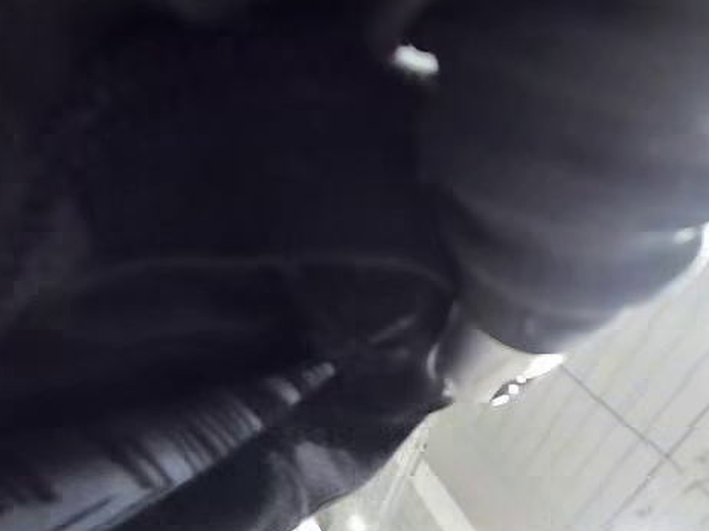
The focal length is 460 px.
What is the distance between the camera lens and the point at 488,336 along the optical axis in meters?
0.08

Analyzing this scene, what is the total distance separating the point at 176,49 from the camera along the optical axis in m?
0.07

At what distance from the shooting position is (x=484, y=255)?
6.9cm

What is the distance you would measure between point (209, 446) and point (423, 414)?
1.68 inches

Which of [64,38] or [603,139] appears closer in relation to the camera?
[603,139]

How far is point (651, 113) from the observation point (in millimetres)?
51

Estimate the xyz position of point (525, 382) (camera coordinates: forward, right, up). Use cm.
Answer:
(8.1, 3.1, -2.1)

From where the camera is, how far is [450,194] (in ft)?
0.22

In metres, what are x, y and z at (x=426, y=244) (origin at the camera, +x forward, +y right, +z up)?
(0.074, 0.012, 0.003)

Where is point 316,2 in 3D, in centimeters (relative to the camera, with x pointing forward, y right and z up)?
(6.9, -0.5, 3.7)

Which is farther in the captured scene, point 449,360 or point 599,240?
point 449,360

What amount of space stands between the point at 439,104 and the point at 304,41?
24 mm

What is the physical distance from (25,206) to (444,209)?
0.07m

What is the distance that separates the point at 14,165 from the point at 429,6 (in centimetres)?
6.9

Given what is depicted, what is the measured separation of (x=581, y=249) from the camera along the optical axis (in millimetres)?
63

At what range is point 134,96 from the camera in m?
0.08

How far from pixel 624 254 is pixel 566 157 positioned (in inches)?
0.65

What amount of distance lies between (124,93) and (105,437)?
54 mm

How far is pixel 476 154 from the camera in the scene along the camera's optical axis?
6.2 centimetres

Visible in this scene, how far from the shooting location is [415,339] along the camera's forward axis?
8.2 centimetres

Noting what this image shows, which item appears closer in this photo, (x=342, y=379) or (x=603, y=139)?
(x=603, y=139)
